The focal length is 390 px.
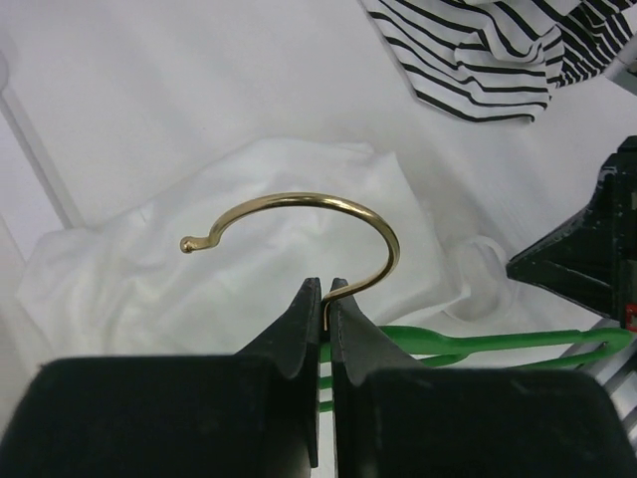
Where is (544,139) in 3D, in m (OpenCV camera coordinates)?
(0.212, -0.095, 0.369)

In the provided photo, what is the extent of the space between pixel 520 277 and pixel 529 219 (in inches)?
3.06

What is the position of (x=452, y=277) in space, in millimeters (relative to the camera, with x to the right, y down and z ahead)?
(105, 31, 318)

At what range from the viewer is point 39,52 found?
297 mm

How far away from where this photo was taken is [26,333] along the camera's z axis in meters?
0.252

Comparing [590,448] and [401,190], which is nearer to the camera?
[590,448]

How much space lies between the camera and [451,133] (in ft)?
1.148

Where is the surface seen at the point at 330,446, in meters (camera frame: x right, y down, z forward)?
(0.005, 0.145, 0.272)

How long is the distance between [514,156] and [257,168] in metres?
0.236

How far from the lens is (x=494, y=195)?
1.128 feet

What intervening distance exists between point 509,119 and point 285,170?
22.7cm

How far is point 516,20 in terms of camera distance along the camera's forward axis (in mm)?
335

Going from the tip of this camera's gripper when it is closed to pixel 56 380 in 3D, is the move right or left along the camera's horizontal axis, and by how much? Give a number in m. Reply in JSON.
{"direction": "left", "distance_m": 0.024}

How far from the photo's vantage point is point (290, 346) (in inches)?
3.31

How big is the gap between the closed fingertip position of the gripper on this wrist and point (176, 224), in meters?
0.159

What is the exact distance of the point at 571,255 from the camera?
0.819ft

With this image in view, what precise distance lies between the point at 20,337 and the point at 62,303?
0.172ft

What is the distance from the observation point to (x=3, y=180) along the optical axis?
254 mm

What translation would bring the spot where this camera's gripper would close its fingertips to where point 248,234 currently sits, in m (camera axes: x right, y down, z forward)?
(-0.054, -0.023, 0.124)

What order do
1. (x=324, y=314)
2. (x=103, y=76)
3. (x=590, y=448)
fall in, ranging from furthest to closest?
(x=103, y=76) → (x=324, y=314) → (x=590, y=448)

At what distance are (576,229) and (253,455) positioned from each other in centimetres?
26.0

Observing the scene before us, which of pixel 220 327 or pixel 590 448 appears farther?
pixel 220 327

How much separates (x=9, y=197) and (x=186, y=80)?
15.3 centimetres

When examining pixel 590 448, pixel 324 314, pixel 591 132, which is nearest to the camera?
pixel 590 448

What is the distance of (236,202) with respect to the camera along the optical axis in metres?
0.279

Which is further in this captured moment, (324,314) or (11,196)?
(11,196)

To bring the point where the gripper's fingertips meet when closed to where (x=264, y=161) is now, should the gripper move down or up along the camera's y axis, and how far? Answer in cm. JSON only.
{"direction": "up", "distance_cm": 7.8}
